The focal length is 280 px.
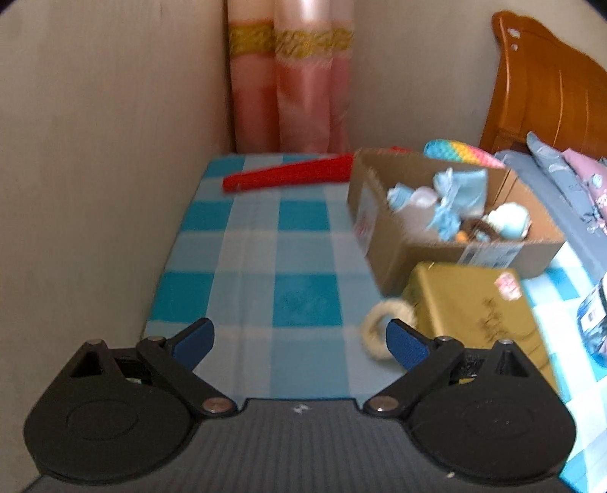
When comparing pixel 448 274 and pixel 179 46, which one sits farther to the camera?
pixel 179 46

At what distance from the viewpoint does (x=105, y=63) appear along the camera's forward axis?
12.1 cm

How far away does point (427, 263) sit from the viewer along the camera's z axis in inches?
7.19

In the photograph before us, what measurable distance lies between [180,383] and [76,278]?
0.380ft

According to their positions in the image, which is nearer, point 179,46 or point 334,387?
point 334,387

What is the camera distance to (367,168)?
9.67 inches

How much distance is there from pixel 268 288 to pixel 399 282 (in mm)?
110

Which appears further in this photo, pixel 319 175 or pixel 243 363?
pixel 319 175

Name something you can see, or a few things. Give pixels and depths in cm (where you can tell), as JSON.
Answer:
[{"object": "cream ring", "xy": [378, 330]}, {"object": "red folded fan", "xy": [292, 176], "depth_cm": 35.0}]

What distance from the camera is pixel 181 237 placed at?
28.3 centimetres

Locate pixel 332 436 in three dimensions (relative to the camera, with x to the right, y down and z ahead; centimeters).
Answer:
(0.7, 3.7, 4.8)

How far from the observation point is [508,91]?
0.693 metres

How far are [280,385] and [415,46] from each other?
3.719 feet

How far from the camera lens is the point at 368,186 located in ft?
0.796

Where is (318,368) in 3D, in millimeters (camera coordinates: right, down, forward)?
(13, 81, 190)

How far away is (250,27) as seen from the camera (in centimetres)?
36.7

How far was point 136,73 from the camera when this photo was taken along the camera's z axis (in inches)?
6.49

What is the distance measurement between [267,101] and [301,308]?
41.6 centimetres
